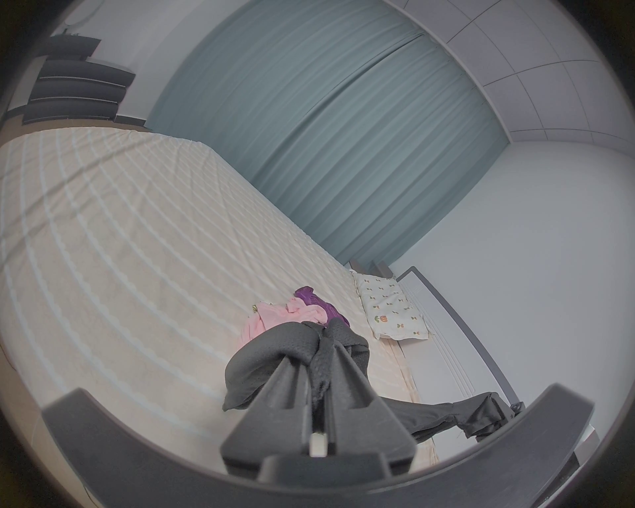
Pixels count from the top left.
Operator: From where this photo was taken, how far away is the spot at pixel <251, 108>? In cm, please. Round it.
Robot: 123
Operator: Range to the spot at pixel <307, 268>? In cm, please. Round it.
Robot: 91
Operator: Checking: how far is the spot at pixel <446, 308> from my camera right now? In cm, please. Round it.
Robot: 93
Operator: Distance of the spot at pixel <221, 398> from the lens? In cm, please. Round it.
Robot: 23
